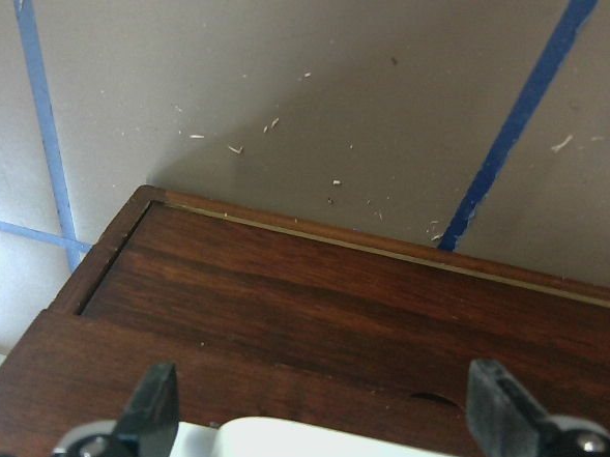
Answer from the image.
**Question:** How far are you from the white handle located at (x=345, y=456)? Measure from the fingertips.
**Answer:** Distance is 3.1 centimetres.

